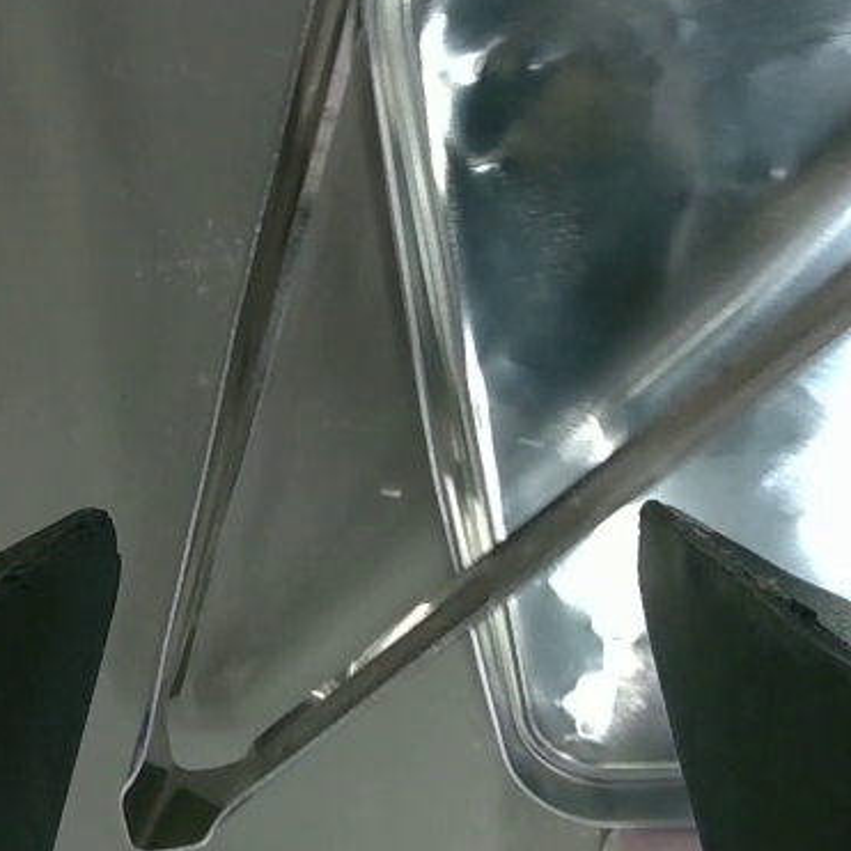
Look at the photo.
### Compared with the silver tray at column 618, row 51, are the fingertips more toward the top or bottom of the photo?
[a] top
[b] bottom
b

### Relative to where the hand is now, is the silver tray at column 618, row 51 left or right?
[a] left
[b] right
b

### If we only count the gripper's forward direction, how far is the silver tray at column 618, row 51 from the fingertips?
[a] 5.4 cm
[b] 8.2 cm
a

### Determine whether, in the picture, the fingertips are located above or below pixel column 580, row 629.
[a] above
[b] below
a

